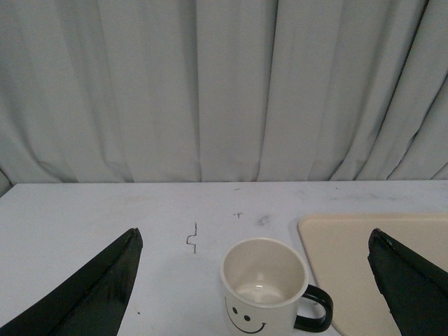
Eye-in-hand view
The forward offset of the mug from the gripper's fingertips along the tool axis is 183 mm.
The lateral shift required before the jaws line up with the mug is 48 mm to the right.
